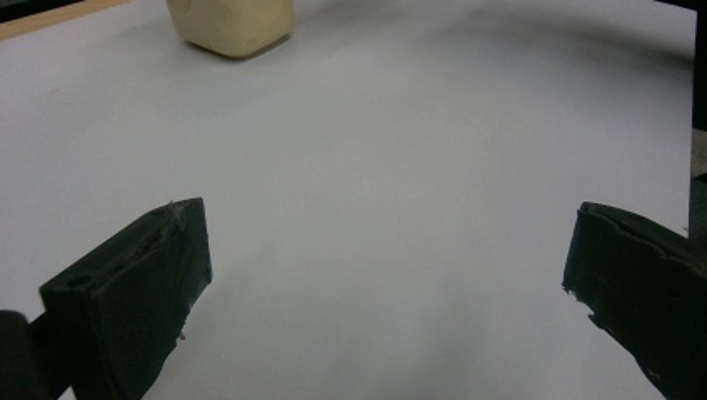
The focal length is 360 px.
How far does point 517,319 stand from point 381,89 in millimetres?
190

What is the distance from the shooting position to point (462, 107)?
267mm

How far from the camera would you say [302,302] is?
0.158 meters

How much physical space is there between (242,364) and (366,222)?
8.7cm

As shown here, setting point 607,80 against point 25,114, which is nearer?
point 25,114

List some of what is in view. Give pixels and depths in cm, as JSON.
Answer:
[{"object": "cup", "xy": [232, 25], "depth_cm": 27.4}]

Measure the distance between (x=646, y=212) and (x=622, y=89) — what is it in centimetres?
14.7

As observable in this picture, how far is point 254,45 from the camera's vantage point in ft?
0.966

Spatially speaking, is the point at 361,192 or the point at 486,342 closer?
the point at 486,342

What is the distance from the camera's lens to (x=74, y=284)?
5.6 cm

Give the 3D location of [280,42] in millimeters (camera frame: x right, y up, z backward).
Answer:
(-66, 143, -326)

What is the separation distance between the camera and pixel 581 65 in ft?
1.057

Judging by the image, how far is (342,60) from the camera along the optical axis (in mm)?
307

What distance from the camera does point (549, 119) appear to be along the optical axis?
0.262m

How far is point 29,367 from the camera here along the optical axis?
0.158 feet

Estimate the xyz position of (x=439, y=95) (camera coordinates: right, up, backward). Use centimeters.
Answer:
(6.5, 8.0, -27.6)

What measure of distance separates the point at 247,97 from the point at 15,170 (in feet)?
0.463

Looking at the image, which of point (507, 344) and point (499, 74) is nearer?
point (507, 344)
